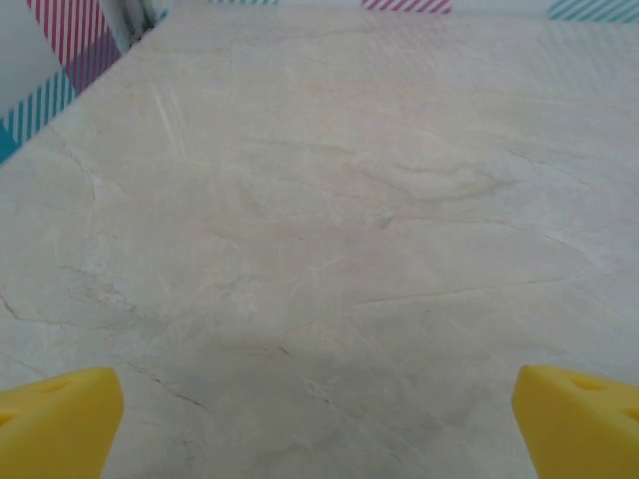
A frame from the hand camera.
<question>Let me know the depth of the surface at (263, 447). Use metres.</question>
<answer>approx. 0.146 metres</answer>
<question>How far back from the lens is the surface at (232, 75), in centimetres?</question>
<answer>approx. 32.1 centimetres</answer>
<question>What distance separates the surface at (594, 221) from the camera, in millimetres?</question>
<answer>approx. 209 millimetres</answer>
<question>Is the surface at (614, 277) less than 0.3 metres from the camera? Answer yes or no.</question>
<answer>yes</answer>
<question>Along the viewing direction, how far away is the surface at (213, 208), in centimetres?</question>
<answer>approx. 22.6 centimetres</answer>
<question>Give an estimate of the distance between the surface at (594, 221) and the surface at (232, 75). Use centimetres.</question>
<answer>approx. 27.6 centimetres</answer>
